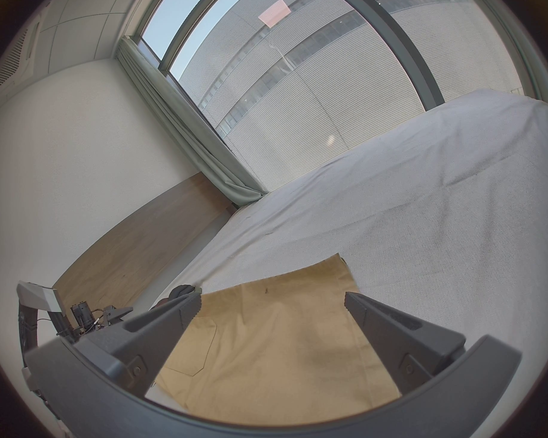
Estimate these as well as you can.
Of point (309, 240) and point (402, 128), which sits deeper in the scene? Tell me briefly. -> Farther: point (402, 128)
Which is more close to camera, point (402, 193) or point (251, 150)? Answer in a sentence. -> Point (402, 193) is closest.
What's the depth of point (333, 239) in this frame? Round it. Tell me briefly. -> 0.29 m or so.
